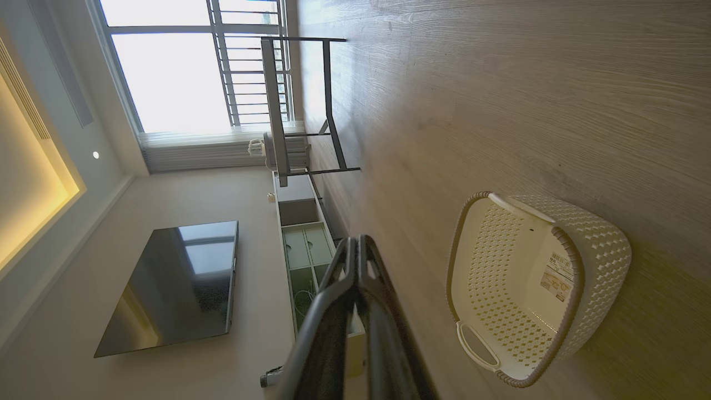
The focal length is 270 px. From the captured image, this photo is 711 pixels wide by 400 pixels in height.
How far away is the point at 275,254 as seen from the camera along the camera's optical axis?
7.082 ft

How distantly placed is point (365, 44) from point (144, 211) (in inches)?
100.03

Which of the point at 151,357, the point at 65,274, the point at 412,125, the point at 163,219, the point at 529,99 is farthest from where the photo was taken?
the point at 163,219

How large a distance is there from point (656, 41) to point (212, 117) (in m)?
3.971

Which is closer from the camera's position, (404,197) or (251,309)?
(404,197)

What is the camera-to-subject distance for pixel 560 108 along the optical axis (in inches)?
18.43

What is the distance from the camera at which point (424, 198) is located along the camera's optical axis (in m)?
0.955

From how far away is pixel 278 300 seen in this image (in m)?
1.817

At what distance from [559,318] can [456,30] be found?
2.282ft

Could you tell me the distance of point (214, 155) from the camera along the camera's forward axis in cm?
327.4

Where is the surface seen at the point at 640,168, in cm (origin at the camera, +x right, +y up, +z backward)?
(39.6, 4.1, -36.4)

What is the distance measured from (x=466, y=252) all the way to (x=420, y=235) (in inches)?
17.64

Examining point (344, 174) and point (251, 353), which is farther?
point (344, 174)

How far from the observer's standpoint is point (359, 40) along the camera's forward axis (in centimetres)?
142.0

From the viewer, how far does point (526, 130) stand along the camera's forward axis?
53.7 centimetres

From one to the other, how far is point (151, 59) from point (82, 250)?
2241mm

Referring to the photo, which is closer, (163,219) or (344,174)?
(344,174)

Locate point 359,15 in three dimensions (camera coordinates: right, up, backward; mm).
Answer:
(29, 932, -1384)

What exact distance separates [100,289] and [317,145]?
2.038 m

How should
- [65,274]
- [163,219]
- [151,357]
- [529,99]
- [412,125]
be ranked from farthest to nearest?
[163,219], [65,274], [151,357], [412,125], [529,99]

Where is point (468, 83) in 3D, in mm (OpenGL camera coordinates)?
(287, 289, -684)

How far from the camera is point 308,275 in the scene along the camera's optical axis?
5.473 ft

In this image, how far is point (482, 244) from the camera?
55.1cm
